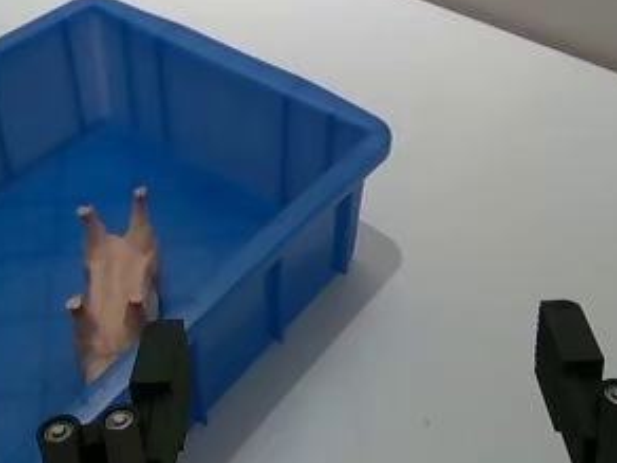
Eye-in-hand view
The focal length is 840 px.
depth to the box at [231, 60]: 37 cm
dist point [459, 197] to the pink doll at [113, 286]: 18 cm
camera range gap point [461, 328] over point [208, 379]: 5 cm
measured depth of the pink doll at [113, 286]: 32 cm
